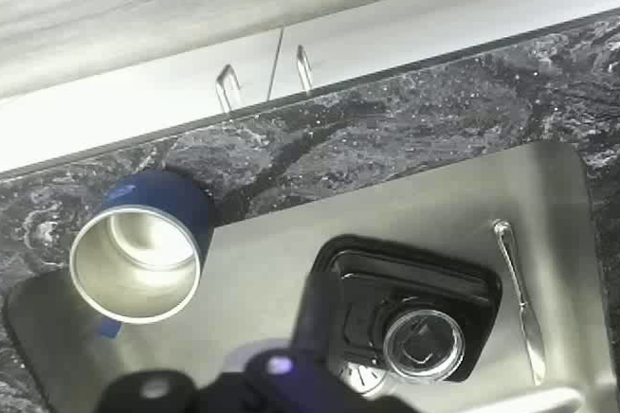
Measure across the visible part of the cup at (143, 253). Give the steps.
True size ≈ 11.8 cm
Edge pixels: (99, 313), (195, 184)
Apparent size = √((195 - 99)² + (313 - 184)²) = 161 px
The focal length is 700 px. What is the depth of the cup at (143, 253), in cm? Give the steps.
Distance = focal length · true size / apparent size = 700 · 11.8 / 161 = 51.3 cm
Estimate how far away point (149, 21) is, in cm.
127.1
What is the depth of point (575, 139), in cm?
59.8
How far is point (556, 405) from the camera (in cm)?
84.1
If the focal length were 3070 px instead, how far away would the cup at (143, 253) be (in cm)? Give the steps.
Distance = focal length · true size / apparent size = 3070 · 11.8 / 161 = 225.0 cm
